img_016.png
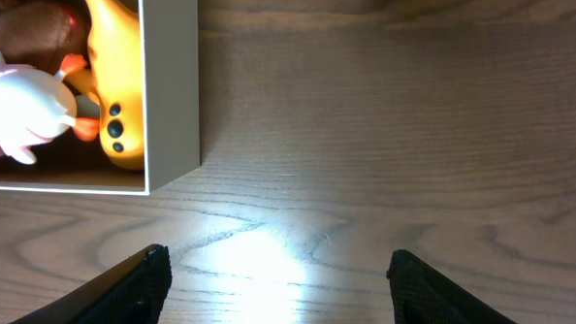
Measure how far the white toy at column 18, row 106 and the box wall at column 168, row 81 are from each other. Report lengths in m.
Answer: About 0.10 m.
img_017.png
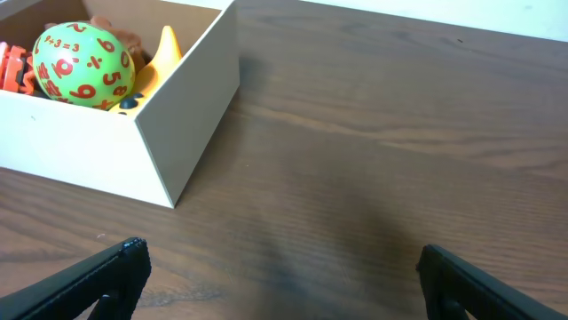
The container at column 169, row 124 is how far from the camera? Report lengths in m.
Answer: About 0.20 m.
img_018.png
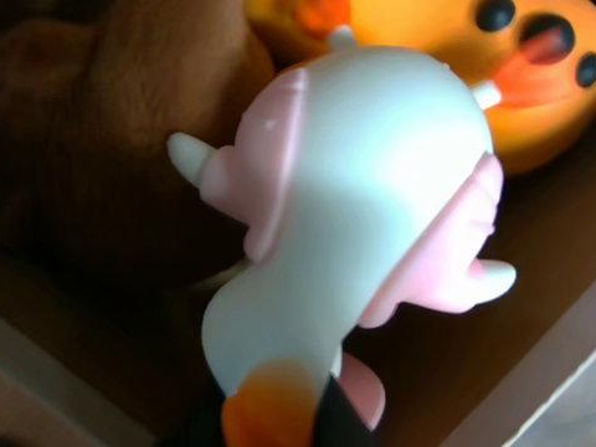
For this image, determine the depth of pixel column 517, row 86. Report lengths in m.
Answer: About 0.11 m.
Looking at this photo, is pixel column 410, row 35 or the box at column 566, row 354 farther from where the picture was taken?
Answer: Pixel column 410, row 35.
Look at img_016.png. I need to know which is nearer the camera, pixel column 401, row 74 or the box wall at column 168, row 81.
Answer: The box wall at column 168, row 81.
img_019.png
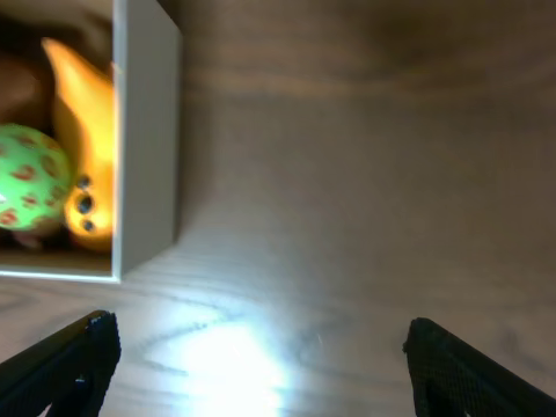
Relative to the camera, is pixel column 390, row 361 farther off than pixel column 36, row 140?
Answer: Yes.
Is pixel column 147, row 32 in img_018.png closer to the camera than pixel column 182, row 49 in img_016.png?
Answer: Yes.
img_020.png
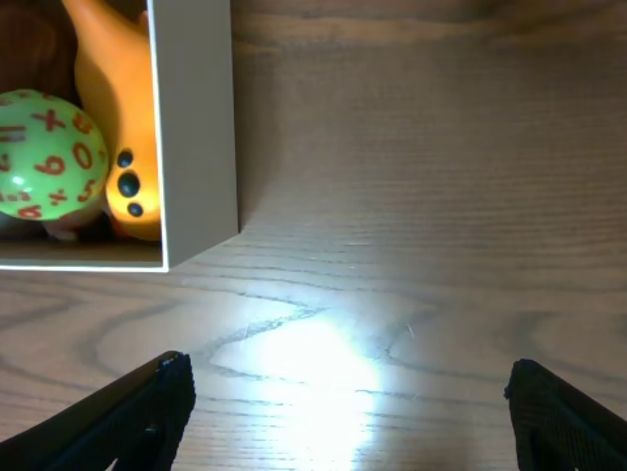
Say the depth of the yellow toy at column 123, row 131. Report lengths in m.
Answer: About 0.25 m.
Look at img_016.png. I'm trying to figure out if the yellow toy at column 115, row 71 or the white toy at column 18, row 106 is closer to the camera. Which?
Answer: The white toy.
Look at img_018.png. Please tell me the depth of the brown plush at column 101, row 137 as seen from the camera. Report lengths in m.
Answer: About 0.10 m.
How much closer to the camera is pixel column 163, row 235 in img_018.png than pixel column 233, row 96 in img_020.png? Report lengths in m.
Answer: 0.19 m.
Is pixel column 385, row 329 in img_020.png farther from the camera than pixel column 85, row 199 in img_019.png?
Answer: Yes.
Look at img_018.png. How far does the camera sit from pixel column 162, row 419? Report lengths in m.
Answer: About 0.10 m.
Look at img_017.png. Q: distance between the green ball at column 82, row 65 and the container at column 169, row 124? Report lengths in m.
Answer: About 0.07 m.
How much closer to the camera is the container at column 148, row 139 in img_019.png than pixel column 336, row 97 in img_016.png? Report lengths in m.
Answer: 0.04 m.
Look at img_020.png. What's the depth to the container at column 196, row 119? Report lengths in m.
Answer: About 0.24 m.
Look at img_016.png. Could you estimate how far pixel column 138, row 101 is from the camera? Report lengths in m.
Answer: About 0.24 m.
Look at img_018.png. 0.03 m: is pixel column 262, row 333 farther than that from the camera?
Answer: Yes.
